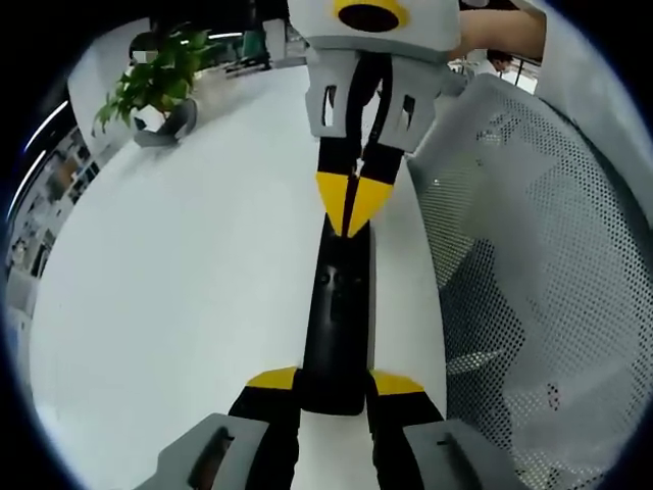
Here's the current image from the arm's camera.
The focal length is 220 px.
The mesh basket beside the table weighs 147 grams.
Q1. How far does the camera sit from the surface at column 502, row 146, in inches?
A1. 5.8 inches

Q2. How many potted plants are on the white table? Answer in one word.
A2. One

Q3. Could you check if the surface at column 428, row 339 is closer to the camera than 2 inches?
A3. No

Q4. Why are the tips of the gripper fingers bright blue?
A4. The gripper fingertips are yellow, not blue.

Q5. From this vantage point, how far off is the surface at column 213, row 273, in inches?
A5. 6.5 inches

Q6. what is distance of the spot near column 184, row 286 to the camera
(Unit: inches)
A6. 6.2 inches

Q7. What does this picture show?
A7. Two grippers with yellow tips are at either end of a long black object over a white table, with a mesh basket to the right and a green plant in the background.

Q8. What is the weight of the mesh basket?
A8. 147 grams

